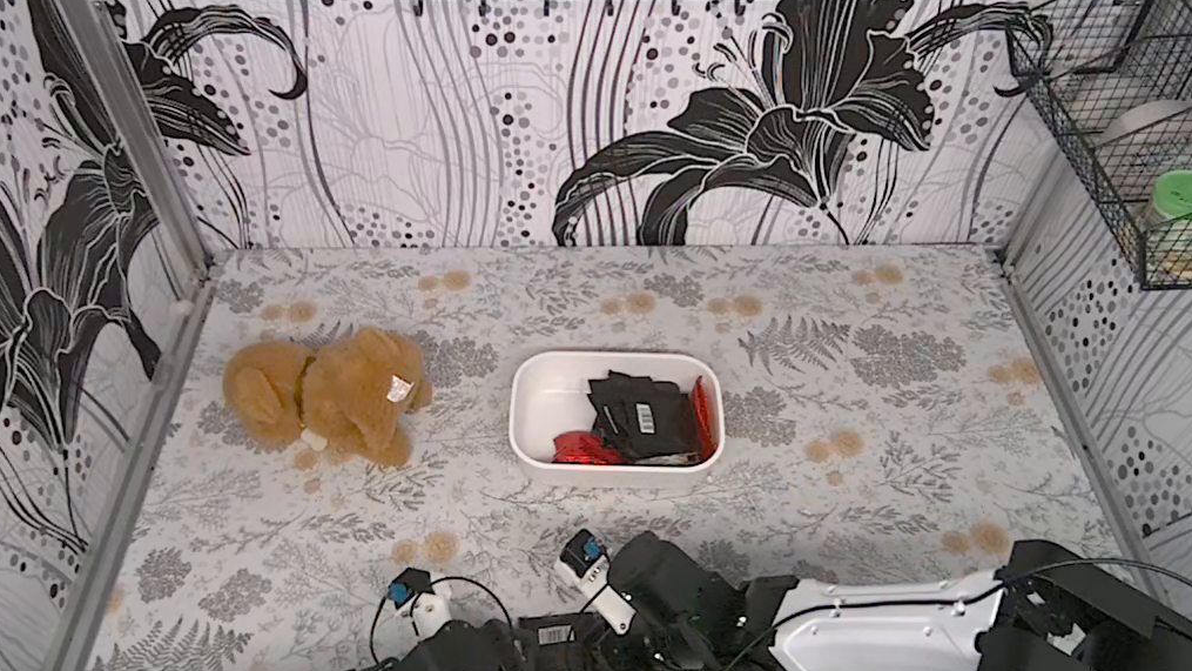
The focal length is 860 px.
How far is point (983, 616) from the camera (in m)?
0.494
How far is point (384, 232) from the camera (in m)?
1.251
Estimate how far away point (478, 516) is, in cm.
97.9
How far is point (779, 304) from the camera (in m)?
1.179
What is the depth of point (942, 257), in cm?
123.8
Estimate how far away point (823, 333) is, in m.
1.150
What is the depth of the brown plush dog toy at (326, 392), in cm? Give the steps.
Physical span ≈ 13.3 cm
Endpoints: (314, 446), (338, 337)
Apparent span = √((338 − 314)² + (446 − 337)²) = 112 px
Distance from the camera = focal length × physical span / apparent span = 860 × 13.3 / 112 = 102.1 cm
